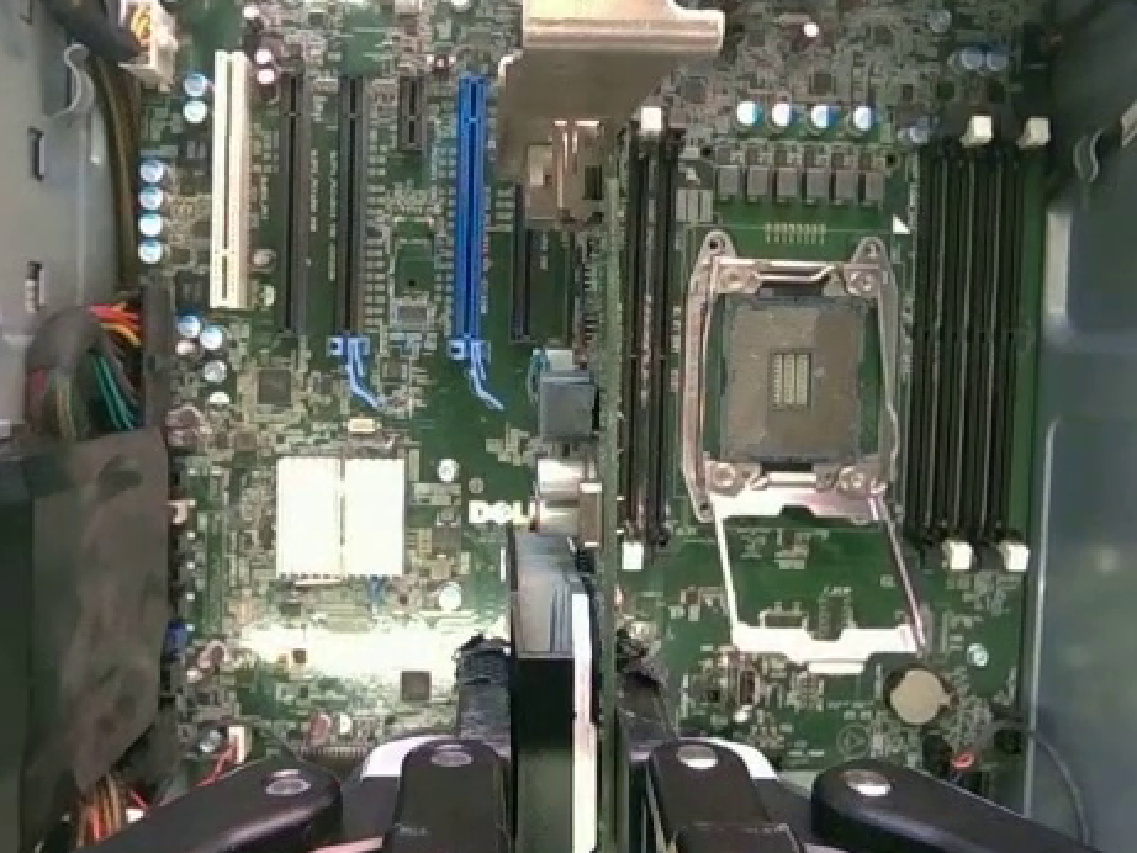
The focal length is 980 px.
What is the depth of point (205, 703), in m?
0.34
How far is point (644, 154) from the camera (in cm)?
33.8
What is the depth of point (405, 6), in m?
0.34
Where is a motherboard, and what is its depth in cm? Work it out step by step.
Position in the image: (398, 329)
Endpoints: (168, 350), (1032, 350)
Span in pixels = 1032 - 168 = 864 px
True span ≈ 30.4 cm
Depth = focal length * true span / span in pixels = 980 * 30.4 / 864 = 34.5 cm
